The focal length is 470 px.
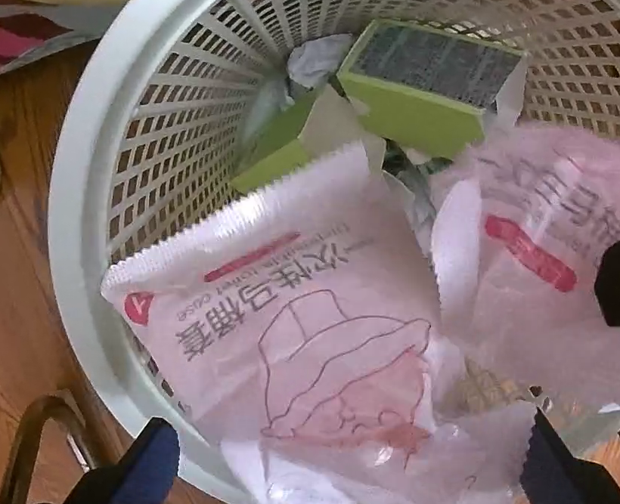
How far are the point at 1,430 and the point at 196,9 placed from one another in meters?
0.533

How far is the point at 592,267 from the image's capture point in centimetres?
7.9

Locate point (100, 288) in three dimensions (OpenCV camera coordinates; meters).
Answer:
(-0.065, 0.010, 0.133)

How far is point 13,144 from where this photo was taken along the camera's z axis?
327mm

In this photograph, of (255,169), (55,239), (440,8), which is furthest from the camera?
(255,169)

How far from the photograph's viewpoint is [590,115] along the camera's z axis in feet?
0.620

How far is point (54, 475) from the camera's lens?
0.454 metres

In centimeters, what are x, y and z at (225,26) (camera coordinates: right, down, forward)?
(-2.8, -7.4, 13.7)

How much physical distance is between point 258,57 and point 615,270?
0.674 feet

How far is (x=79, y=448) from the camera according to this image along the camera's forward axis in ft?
1.353

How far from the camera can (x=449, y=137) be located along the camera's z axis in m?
0.231

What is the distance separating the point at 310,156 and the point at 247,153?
2.55 inches

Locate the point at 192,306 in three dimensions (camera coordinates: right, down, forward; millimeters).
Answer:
(-29, 13, 110)

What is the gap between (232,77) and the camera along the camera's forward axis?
0.685 feet

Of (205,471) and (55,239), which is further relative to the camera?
(205,471)

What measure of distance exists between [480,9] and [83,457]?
1.681ft

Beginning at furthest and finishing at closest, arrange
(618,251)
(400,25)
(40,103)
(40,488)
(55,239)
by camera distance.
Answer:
1. (40,488)
2. (40,103)
3. (400,25)
4. (55,239)
5. (618,251)

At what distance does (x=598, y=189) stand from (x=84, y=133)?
0.121m

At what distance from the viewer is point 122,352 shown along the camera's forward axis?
14.4cm

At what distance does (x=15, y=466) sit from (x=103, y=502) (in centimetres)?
31.1

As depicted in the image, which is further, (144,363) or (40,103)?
(40,103)

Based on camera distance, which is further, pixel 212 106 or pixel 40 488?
pixel 40 488

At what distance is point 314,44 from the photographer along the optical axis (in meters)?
0.258
